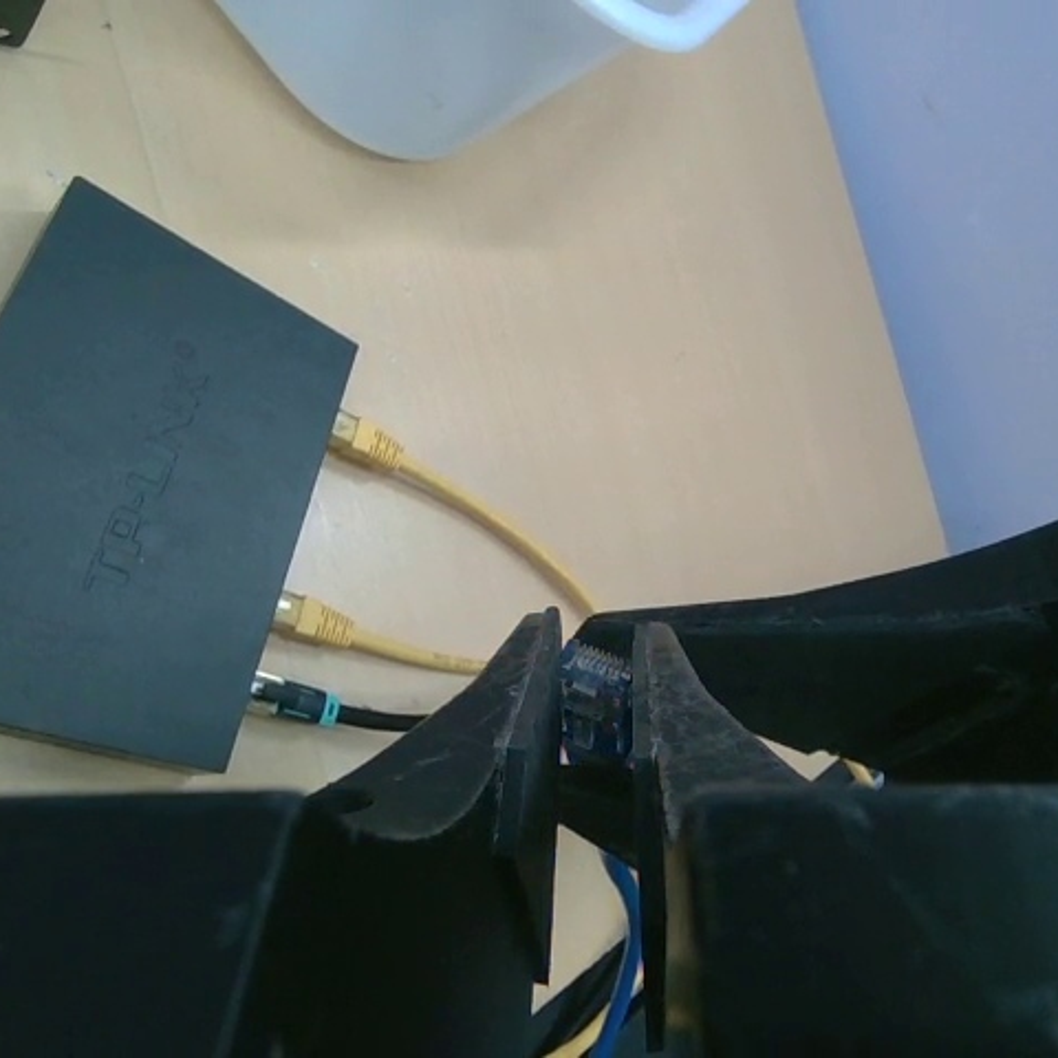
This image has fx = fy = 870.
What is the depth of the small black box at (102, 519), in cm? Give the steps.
Real size ≈ 15.5 cm
Endpoints: (37, 734), (187, 245)
Apparent size = √((187 - 37)² + (734 - 245)²) = 511 px
Distance = focal length × real size / apparent size = 870 × 15.5 / 511 = 26.4 cm
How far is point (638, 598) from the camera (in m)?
0.44
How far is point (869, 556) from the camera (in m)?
0.64
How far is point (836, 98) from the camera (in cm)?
75.8
